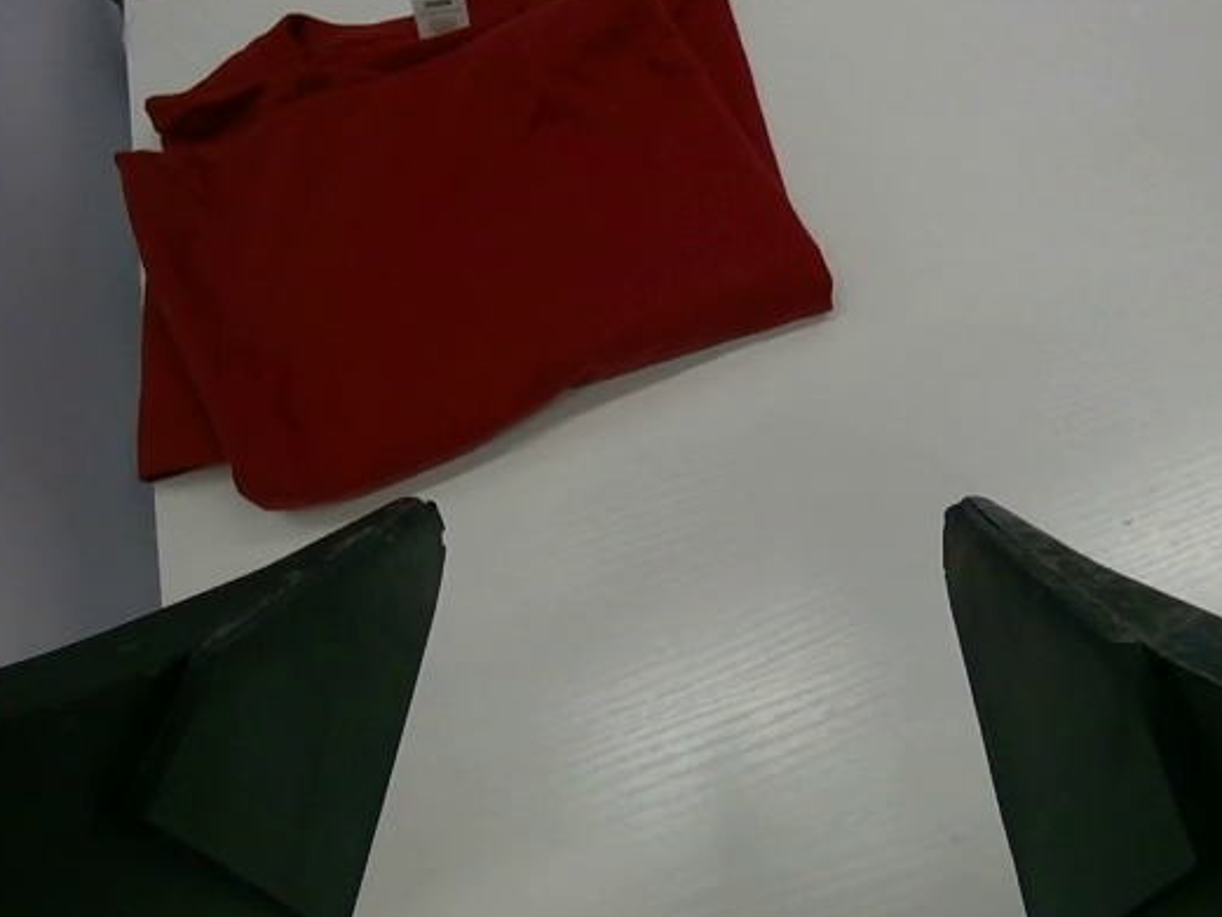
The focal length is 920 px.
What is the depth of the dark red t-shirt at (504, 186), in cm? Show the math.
Physical size ≈ 28.4 cm
Edge pixels: (145, 323), (754, 91)
Size in the image = √((754 - 145)² + (323 - 91)²) = 652 px
Distance = focal length × physical size / size in the image = 920 × 28.4 / 652 = 40.1 cm
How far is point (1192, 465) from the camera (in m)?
0.335
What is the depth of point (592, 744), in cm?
32.1
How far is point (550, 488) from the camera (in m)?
0.361
